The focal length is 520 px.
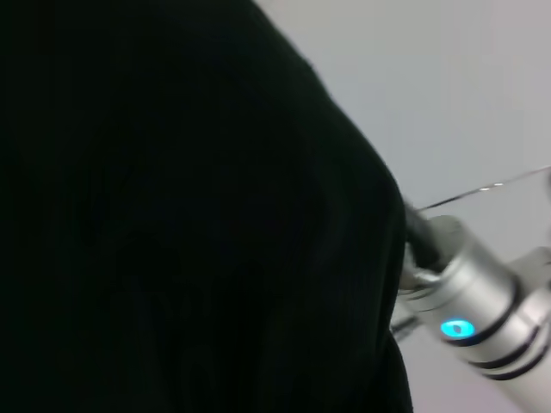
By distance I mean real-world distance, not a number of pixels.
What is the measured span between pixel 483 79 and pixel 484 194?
13.9 cm

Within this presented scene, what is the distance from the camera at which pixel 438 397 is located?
25.26 inches

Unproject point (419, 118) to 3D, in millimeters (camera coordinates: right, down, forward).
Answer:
(190, -116, 668)

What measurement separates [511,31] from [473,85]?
0.074 m

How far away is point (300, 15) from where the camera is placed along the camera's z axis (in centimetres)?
72.9

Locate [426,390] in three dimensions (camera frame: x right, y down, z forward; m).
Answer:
(0.192, 0.222, 0.649)

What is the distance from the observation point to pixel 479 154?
0.642 meters

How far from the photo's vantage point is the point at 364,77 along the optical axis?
2.281 feet

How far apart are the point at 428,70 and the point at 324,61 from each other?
13.8cm

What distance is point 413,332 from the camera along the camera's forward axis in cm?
65.1

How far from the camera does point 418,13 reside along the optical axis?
67.1 centimetres

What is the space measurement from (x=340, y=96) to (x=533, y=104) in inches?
9.14

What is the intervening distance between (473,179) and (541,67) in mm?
149

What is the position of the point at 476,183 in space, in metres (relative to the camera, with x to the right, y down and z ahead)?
(0.252, -0.031, 0.643)

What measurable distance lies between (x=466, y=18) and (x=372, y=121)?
6.49 inches

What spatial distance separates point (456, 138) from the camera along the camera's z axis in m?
0.652

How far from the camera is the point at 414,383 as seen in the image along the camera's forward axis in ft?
2.128

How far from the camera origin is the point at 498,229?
2.080ft
